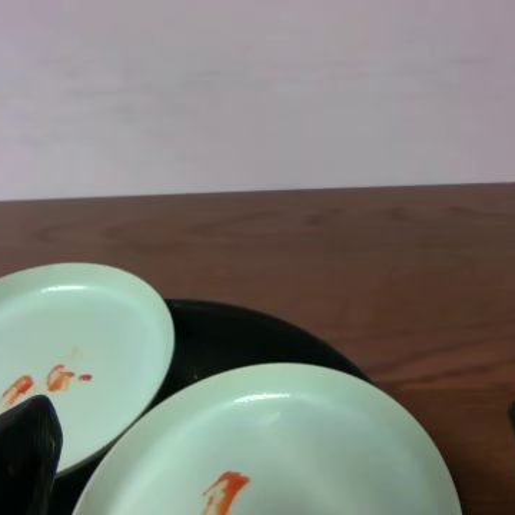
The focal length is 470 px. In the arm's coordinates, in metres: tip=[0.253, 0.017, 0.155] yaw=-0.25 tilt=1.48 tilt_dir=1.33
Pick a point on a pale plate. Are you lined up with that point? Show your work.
Pale plate: pixel (75, 315)
Where the gripper would land if it went straight down: below the image
Error right in the image ≈ -0.165 m
Error up in the image ≈ 0.221 m
Image right, in the arm's axes = (cos(yaw), sin(yaw)) = (cos(-0.25), sin(-0.25)) = (0.969, -0.247)
Image up, in the arm's axes = (-sin(yaw), cos(yaw)) = (0.247, 0.969)
Move = error right · image right + error up · image up = -0.165 · (0.969, -0.247) + 0.221 · (0.247, 0.969) = (-0.105, 0.255) m
Goal = tip + move = (0.253, 0.017) + (-0.105, 0.255) = (0.148, 0.272) m
Distance to move = √((-0.105)² + 0.255²) = 0.276 m
Lined up (within 0.02 m)? 0.276 ≥ 0.02, so no
